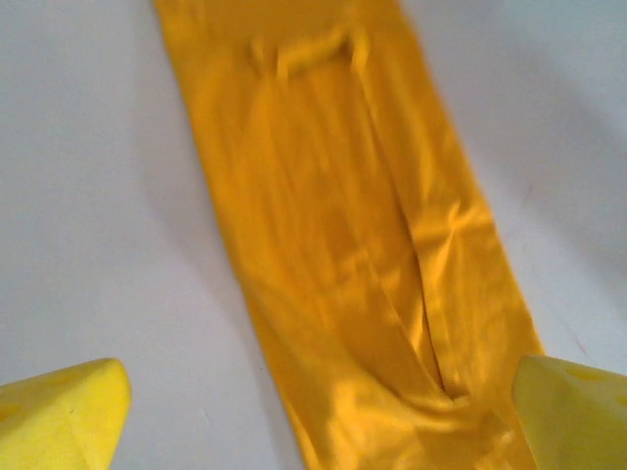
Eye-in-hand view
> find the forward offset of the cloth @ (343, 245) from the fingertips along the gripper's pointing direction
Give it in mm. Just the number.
218
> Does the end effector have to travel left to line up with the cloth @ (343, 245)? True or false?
False
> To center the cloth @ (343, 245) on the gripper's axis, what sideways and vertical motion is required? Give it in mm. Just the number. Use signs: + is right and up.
21, -76
